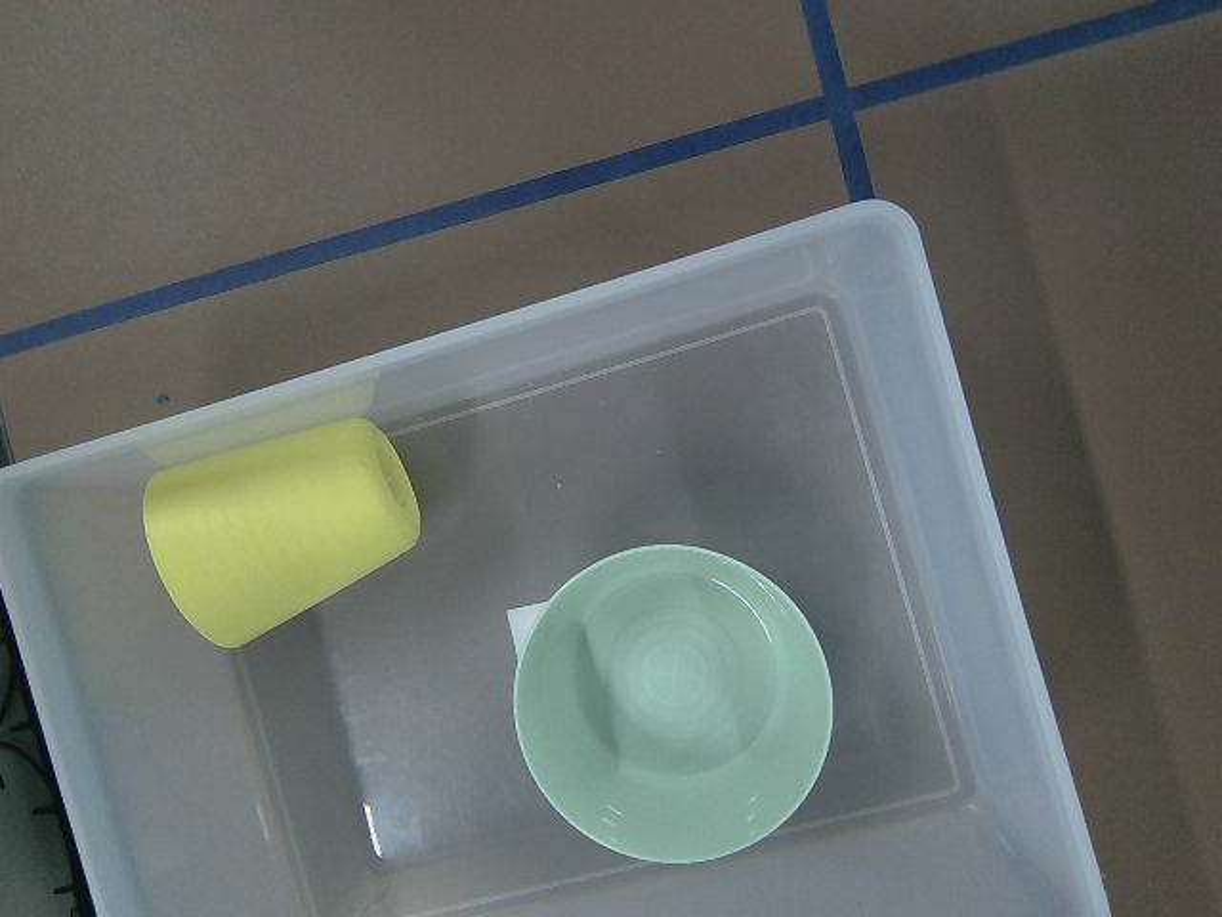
(1) I'm curious how wide the bowl is. In centimetres, please. Digits only.
Solution: 12
(2) closest to cam between the bowl and the box?
Solution: box
(3) Can you measure the bowl at [674, 703] to the box at [949, 499]? In centimetres, please. Digits only.
Solution: 15
